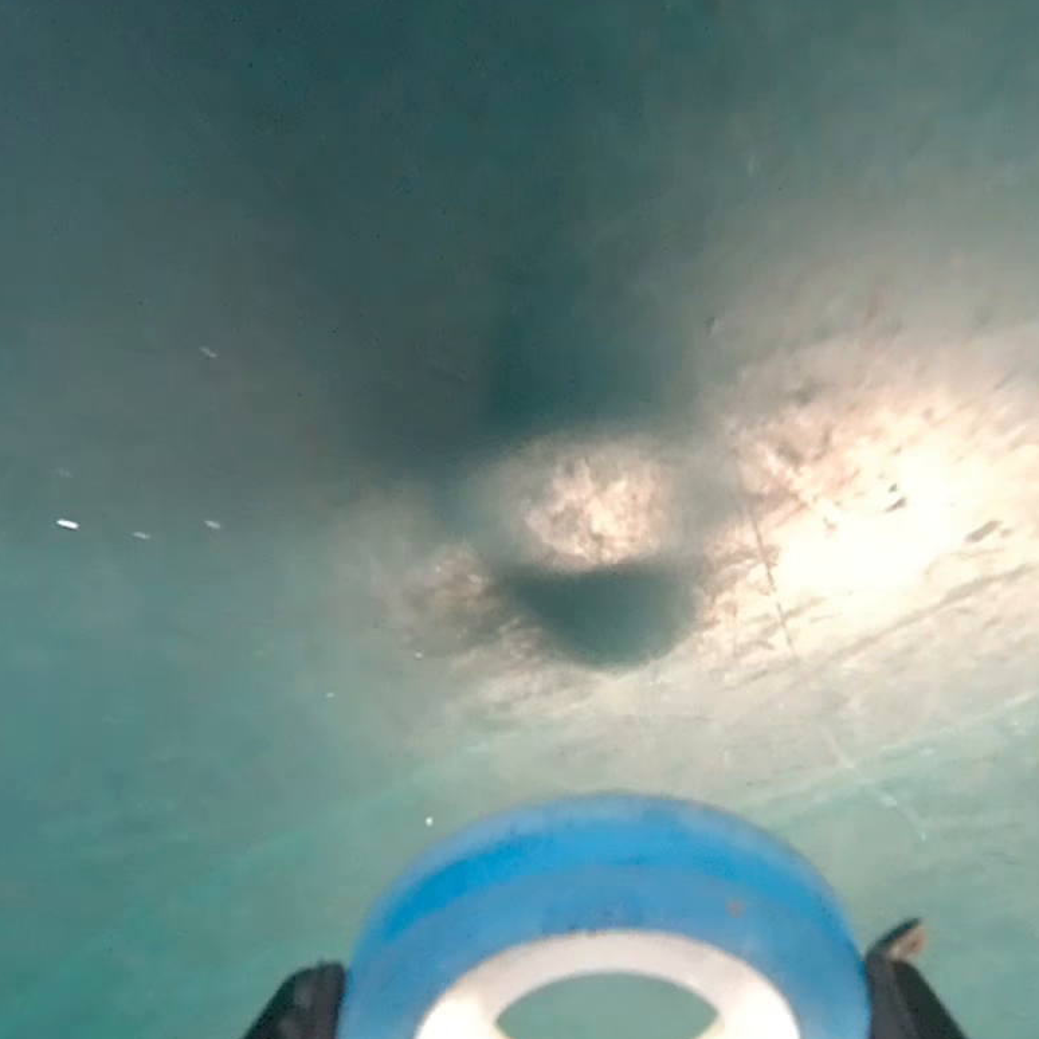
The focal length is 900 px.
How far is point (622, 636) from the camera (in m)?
0.14
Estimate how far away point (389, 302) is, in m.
0.12
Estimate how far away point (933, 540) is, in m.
0.14
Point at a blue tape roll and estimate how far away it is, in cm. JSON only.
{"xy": [626, 875], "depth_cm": 8.2}
